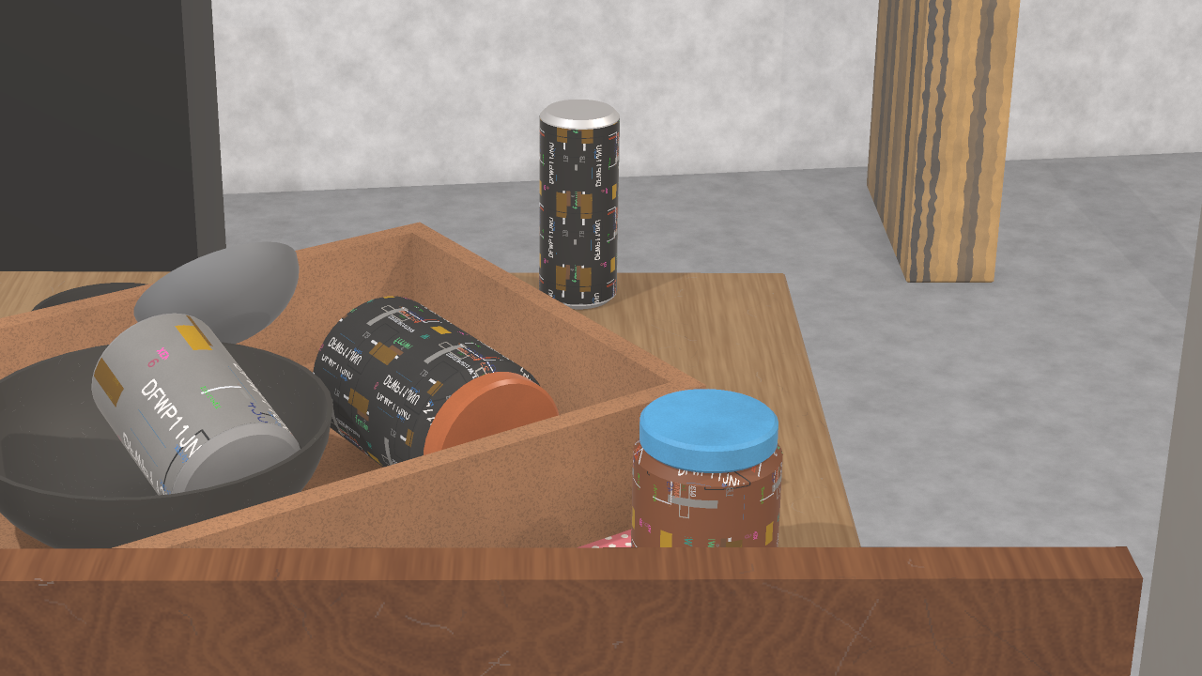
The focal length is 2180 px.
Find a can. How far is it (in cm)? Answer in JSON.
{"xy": [578, 202], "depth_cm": 143.7}
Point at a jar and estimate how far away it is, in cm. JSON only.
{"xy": [420, 383], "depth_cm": 116.9}
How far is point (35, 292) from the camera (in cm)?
148.7
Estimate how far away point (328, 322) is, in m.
1.38
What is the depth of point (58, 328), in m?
1.27
